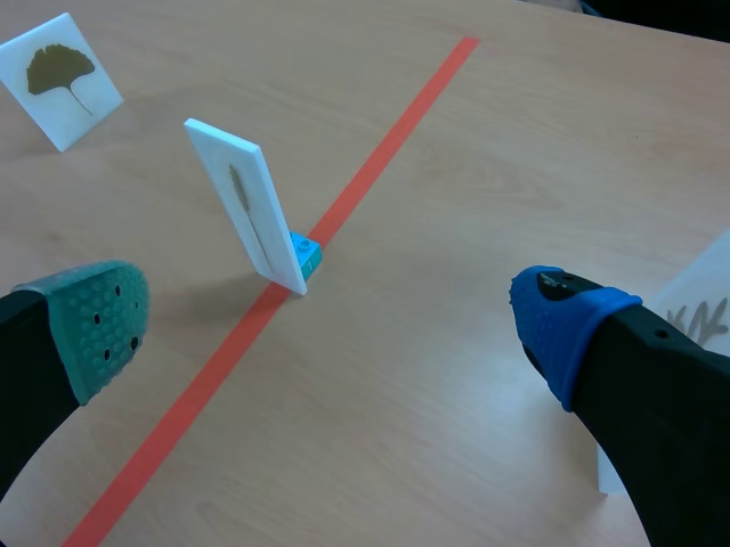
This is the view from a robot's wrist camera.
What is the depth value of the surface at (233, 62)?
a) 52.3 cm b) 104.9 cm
a) 52.3 cm
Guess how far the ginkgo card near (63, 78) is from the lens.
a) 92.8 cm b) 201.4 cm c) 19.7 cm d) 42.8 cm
d) 42.8 cm
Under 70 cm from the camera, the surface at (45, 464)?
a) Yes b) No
a) Yes
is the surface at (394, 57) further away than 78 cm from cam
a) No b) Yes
a) No
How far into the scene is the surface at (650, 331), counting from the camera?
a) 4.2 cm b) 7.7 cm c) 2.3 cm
b) 7.7 cm
